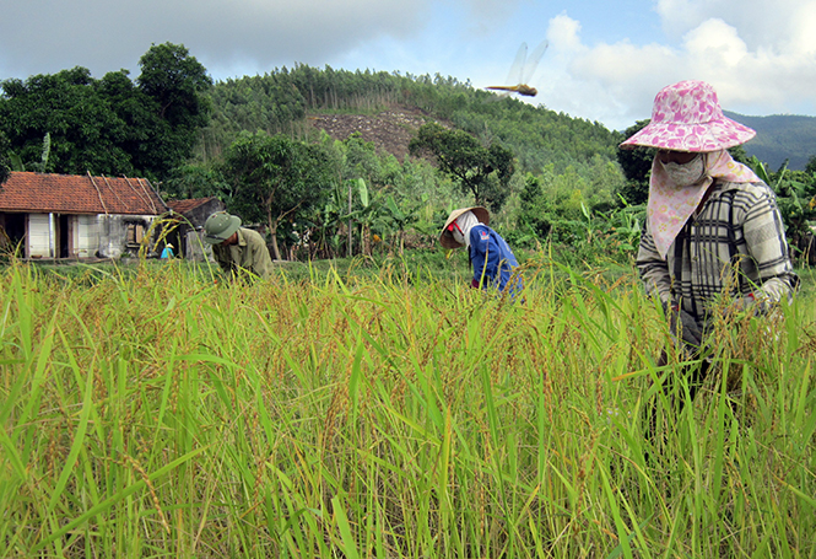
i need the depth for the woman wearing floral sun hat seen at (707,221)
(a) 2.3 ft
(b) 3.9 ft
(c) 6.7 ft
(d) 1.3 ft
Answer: c
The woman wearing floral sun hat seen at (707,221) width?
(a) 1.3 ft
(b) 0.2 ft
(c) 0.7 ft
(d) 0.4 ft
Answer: a
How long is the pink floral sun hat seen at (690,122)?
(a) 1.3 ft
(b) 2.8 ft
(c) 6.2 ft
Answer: a
